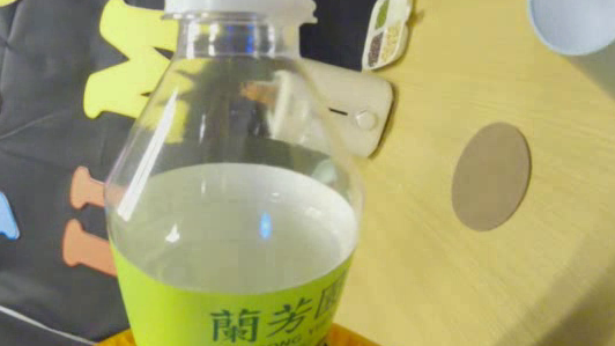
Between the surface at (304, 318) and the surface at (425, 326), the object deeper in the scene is the surface at (425, 326).
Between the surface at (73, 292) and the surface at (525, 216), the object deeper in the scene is the surface at (73, 292).
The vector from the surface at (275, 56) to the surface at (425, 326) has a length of 36.8 cm.
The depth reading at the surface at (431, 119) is 49.1 cm.
